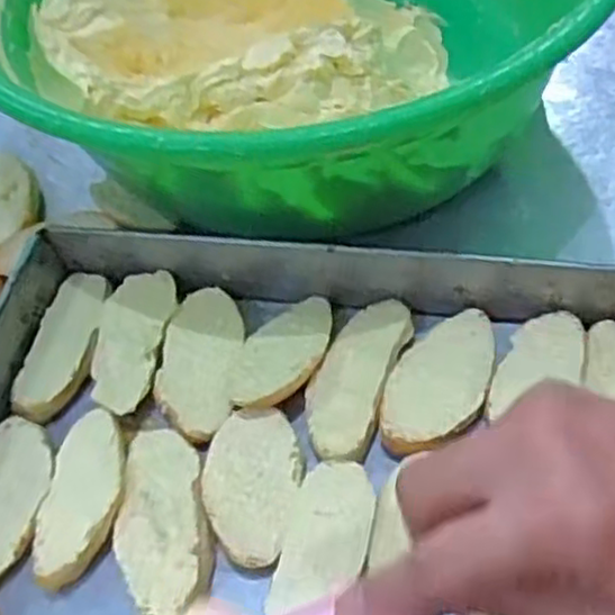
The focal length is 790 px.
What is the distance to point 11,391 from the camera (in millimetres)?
458

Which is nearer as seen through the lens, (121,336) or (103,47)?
(121,336)

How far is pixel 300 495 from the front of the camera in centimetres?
39.6

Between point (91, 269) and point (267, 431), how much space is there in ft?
0.523

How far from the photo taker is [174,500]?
1.340ft

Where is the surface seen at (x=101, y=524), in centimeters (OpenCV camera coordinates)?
(-9.7, 10.3, 40.3)

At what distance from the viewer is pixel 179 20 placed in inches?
23.28

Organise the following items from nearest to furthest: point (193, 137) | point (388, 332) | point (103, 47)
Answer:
1. point (193, 137)
2. point (388, 332)
3. point (103, 47)

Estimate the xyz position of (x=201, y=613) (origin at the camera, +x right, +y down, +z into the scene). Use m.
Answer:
(-0.034, 0.100, 0.276)

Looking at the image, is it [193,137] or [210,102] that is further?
[210,102]

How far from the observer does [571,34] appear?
36.9cm

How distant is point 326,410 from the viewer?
425 millimetres

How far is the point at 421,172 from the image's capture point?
1.423ft

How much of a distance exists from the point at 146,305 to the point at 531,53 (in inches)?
10.06

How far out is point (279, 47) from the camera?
18.65 inches

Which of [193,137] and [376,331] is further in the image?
[376,331]

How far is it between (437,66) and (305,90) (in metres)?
0.161

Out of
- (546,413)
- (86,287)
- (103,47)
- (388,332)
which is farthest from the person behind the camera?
(103,47)

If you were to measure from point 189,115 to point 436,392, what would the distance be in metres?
0.212

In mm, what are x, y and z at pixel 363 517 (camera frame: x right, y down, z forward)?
(27, 98, 382)

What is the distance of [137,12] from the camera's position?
0.578 meters

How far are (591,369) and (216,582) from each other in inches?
8.49

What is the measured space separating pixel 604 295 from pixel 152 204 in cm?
28.1
